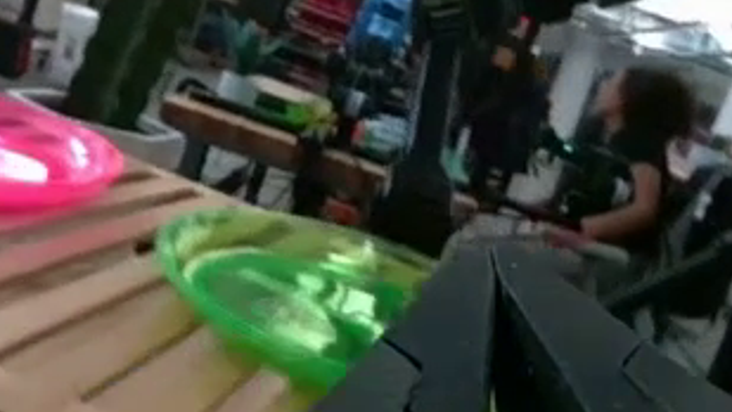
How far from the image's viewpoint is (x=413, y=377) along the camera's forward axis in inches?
2.66

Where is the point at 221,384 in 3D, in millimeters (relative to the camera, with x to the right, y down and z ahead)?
(-41, 51, 229)

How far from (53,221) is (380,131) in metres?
1.669

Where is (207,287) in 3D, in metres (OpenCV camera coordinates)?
(-0.055, 0.028, 0.280)

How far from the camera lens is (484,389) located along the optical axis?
67 mm

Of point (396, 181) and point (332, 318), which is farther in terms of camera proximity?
point (396, 181)

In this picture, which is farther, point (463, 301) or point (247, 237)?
point (247, 237)

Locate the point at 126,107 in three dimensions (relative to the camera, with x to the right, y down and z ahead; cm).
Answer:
(-20.1, -8.4, 66.3)

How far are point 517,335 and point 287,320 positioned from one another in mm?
206

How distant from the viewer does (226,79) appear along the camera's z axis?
6.732 feet

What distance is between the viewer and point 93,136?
0.389 meters

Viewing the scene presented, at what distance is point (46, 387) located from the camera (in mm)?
201

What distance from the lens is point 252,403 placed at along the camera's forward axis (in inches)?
8.82

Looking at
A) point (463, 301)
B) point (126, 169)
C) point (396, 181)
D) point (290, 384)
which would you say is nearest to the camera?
point (463, 301)

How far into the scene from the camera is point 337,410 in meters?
0.063

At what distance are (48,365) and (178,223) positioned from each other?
10.3cm

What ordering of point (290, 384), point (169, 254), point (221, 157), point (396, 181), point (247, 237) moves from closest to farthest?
point (290, 384) → point (169, 254) → point (247, 237) → point (396, 181) → point (221, 157)

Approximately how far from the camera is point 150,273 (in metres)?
0.292

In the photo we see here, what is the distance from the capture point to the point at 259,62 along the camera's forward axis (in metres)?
2.194

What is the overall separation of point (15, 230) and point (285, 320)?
103 mm

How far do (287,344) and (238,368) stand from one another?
16 mm

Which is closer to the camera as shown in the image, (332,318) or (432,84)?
(332,318)
